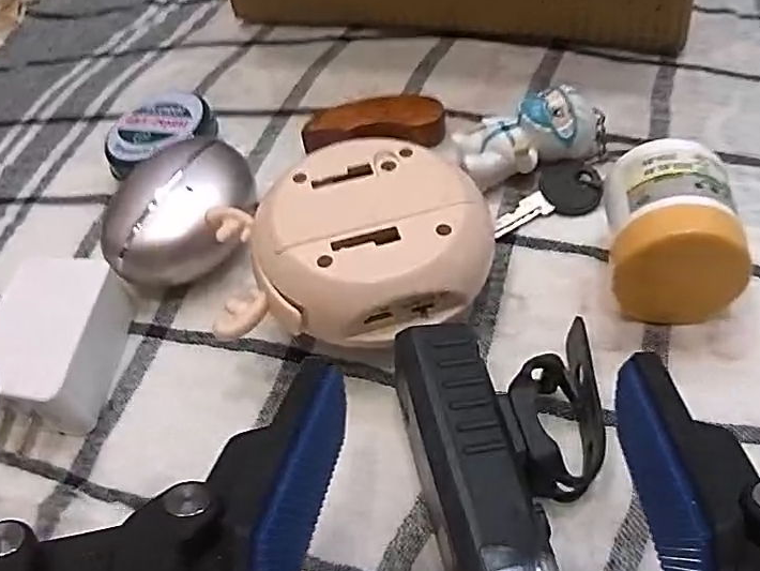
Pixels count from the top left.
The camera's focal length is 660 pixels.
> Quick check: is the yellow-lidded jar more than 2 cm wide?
yes
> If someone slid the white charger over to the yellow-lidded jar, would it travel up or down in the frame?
up
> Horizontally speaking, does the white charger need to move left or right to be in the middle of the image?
right
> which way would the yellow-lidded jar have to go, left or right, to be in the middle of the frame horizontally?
left
